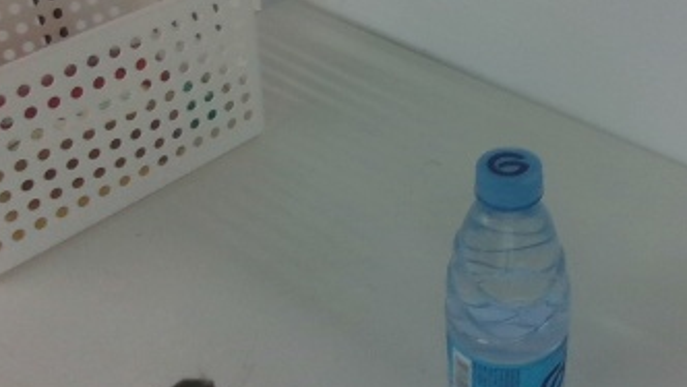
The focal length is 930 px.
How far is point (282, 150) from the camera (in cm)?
72.0
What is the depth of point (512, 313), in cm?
45.8
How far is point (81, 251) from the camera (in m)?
0.630
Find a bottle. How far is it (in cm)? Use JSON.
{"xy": [514, 294], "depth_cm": 45.4}
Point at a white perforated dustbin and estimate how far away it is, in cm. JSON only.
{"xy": [40, 90], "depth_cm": 55.4}
